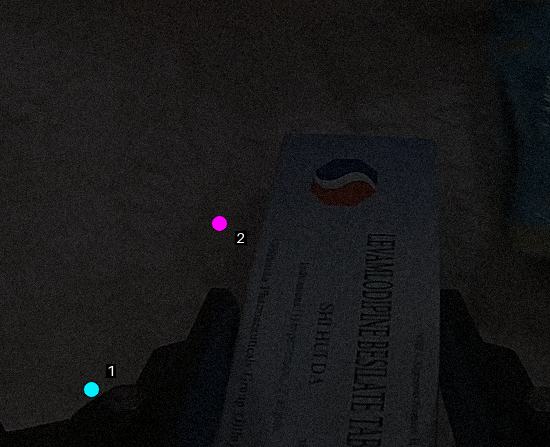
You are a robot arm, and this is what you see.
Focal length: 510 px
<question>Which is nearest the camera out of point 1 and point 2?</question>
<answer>point 1</answer>
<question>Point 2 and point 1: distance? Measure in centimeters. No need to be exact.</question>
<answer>6</answer>
